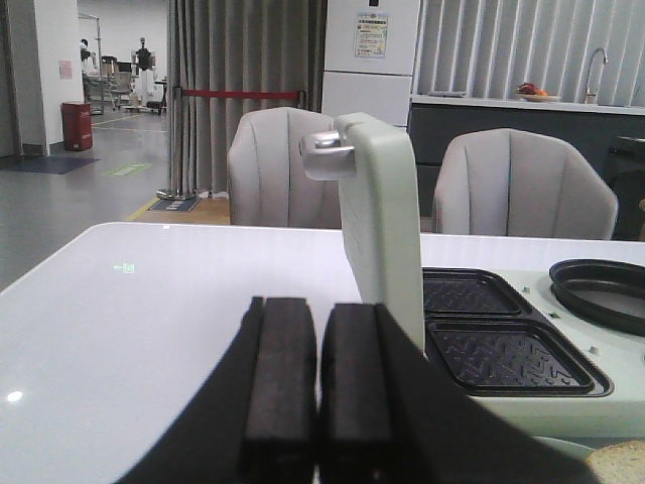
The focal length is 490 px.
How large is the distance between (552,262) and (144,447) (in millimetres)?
688

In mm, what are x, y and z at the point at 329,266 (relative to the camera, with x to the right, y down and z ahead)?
(8, 71, 743)

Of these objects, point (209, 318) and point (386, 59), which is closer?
point (209, 318)

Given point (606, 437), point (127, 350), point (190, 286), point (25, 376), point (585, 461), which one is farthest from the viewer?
point (190, 286)

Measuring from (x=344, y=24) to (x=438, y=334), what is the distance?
306.1 centimetres

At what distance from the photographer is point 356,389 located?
0.09m

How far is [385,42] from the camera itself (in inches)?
125.98

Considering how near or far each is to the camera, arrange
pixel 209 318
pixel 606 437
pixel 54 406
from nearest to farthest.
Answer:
pixel 606 437, pixel 54 406, pixel 209 318

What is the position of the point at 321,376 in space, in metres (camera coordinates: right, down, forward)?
(0.000, 0.029, 0.091)

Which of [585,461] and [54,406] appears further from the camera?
[54,406]

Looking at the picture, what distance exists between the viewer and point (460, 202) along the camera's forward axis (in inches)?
53.54

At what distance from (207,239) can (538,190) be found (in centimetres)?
98.6

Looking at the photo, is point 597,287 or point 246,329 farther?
point 597,287

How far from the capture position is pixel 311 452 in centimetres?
7.4

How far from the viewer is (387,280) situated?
1.068ft

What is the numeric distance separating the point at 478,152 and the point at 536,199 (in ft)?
0.68

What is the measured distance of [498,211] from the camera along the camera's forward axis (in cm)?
141.9

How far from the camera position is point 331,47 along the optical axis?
3.24 metres

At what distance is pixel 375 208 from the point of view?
31.6 centimetres

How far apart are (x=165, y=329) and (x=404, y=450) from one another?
509mm

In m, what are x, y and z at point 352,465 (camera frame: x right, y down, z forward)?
(0.004, 0.037, 0.075)

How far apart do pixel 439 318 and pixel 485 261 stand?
1.200 feet

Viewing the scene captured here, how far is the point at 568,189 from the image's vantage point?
1.36m
